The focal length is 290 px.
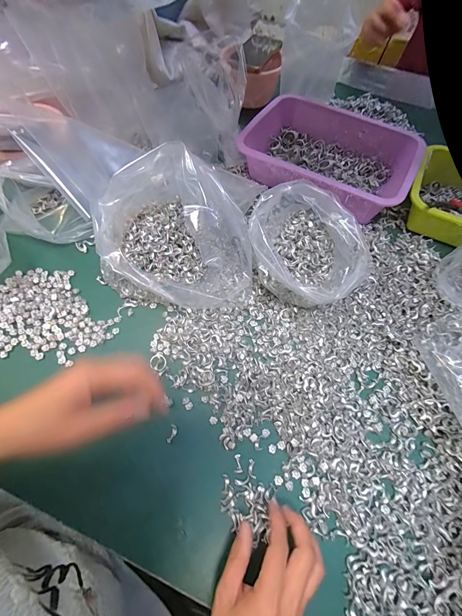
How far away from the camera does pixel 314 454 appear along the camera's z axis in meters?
0.339

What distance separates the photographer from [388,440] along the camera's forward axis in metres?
0.355

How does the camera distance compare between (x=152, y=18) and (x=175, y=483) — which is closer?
(x=175, y=483)

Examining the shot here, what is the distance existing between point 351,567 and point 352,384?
0.189 meters

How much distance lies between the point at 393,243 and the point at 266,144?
0.304 m

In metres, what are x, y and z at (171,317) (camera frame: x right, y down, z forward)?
(-0.087, 0.014, 0.425)

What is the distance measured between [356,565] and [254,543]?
10.4 cm

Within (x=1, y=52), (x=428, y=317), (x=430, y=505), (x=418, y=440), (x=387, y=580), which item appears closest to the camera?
(x=387, y=580)

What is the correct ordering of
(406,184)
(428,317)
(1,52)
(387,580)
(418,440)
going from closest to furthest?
(387,580) → (418,440) → (428,317) → (406,184) → (1,52)

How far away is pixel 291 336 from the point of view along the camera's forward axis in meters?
0.416

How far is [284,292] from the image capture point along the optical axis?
41.1 centimetres

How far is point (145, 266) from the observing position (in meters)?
0.425

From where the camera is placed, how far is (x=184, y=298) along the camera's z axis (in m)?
0.444

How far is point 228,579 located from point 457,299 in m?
0.433

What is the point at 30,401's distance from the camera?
0.733 ft

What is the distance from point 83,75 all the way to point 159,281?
1.475 ft

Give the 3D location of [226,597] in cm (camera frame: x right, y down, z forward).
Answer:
(-0.4, 24.5, 24.8)

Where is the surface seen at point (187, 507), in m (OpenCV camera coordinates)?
(-0.047, 0.215, 0.315)

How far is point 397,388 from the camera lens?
0.388 meters

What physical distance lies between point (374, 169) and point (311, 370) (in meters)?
0.435

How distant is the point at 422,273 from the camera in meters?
0.453

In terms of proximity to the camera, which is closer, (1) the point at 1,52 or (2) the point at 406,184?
(2) the point at 406,184

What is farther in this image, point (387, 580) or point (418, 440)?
point (418, 440)
